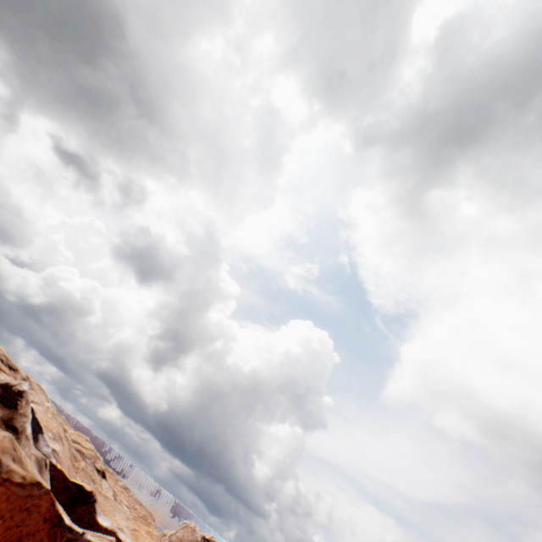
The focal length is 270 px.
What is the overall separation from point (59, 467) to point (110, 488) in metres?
16.6

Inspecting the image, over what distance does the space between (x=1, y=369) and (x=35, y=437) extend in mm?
26947

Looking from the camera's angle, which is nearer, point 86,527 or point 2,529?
point 2,529

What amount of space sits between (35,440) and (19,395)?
27.8ft

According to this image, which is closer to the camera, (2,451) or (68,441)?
(2,451)

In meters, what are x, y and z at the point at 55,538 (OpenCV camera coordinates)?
(-7.77, 9.64, 9.77)

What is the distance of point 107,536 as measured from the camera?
15266mm

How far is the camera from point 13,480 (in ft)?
26.9

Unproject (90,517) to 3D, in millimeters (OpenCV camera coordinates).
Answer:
(-16263, 22204, 24375)

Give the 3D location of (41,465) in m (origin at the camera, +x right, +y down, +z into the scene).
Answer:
(-17.37, 14.68, 20.47)

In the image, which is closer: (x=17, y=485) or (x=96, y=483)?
(x=17, y=485)

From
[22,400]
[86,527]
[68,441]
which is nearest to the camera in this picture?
[22,400]

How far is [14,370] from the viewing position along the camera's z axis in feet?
153

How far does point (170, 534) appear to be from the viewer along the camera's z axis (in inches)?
1704

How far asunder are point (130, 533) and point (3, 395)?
19550 millimetres

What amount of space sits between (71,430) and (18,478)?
4131 centimetres

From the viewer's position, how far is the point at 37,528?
8977 mm

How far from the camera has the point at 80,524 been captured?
79.0 feet

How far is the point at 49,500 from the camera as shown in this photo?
30.1ft

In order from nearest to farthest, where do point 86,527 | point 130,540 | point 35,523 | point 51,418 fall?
point 35,523
point 86,527
point 130,540
point 51,418

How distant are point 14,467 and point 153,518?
63874 millimetres

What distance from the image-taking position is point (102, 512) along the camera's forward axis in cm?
2534

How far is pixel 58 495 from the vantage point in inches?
969
